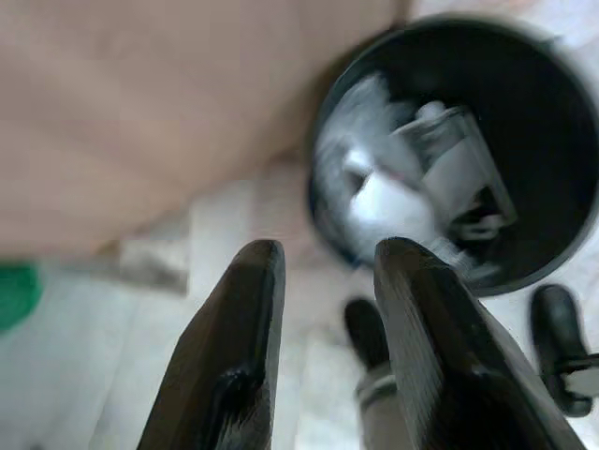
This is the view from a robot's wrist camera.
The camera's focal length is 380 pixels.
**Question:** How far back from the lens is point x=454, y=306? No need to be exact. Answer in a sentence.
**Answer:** I'd estimate 6 centimetres.

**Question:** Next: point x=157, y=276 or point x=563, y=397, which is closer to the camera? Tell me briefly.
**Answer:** Point x=563, y=397, by the look of it.

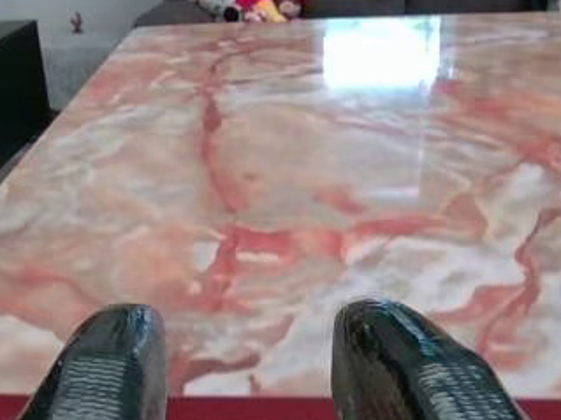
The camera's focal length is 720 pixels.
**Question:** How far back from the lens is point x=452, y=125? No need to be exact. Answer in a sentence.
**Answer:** I'd estimate 60 centimetres.

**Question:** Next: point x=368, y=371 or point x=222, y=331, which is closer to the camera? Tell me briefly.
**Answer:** Point x=368, y=371, by the look of it.

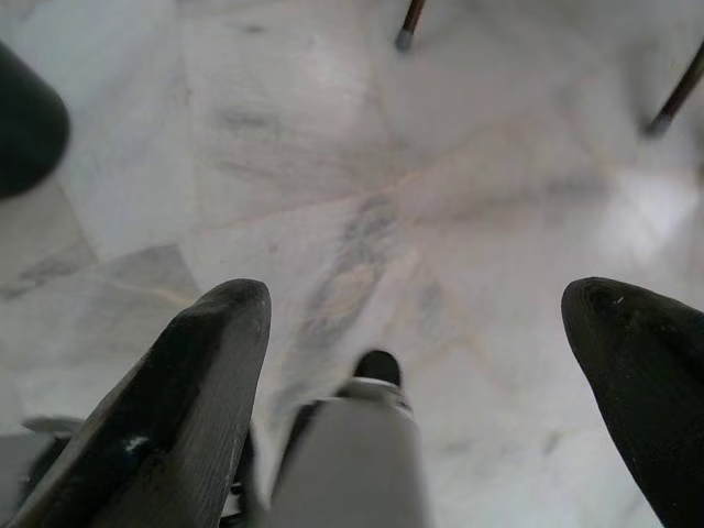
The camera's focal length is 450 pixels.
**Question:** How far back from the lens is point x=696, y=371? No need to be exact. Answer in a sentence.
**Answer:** I'd estimate 6 centimetres.

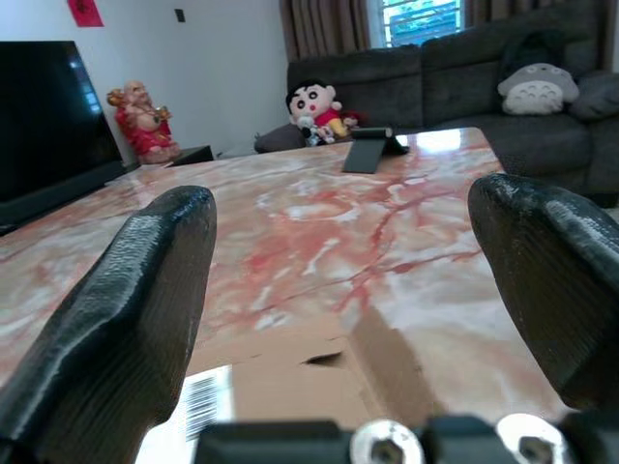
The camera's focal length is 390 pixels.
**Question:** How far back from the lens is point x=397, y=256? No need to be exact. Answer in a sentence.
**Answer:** I'd estimate 36 centimetres.

